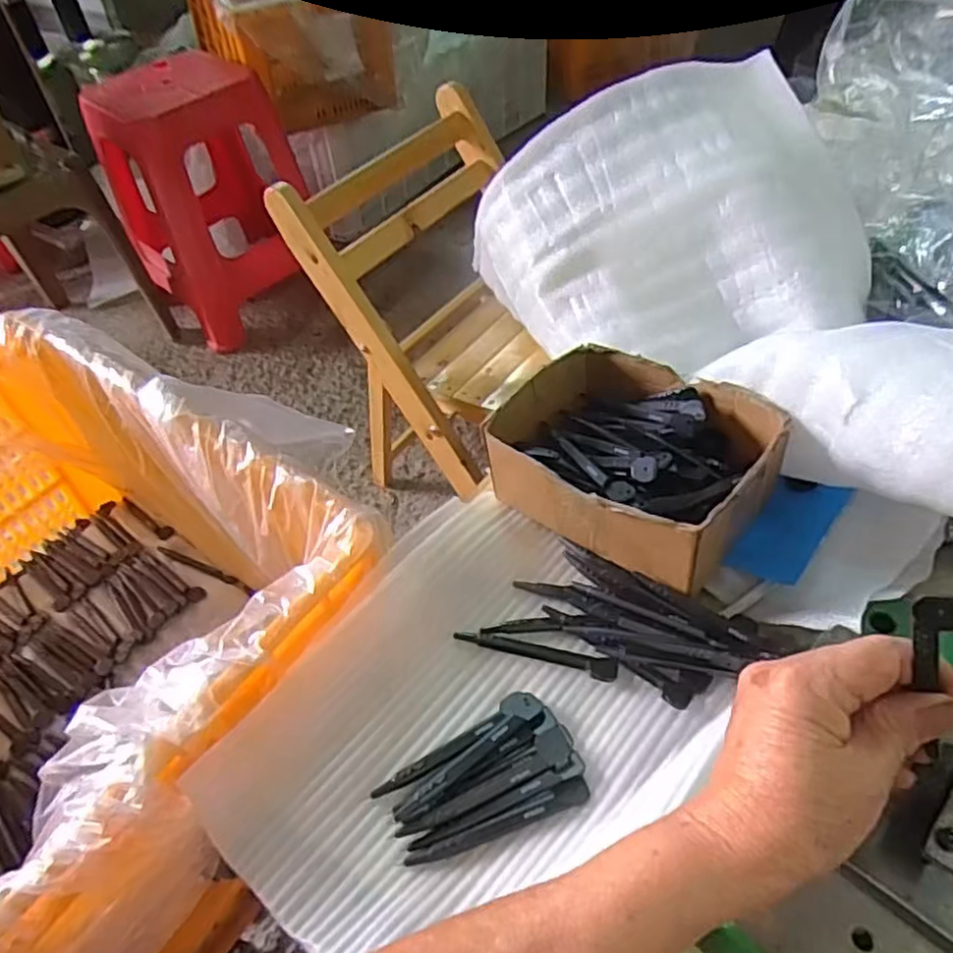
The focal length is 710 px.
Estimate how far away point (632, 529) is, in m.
0.439
